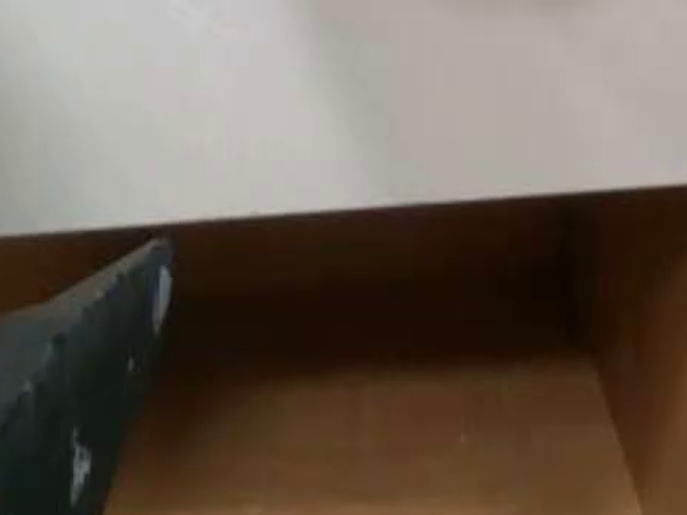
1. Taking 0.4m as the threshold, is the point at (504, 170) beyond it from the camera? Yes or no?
No
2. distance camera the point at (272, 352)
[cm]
Roughly 61.6cm from the viewpoint.
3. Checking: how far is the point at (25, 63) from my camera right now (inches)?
About 10.1in from the camera.
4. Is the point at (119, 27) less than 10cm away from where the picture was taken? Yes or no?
No
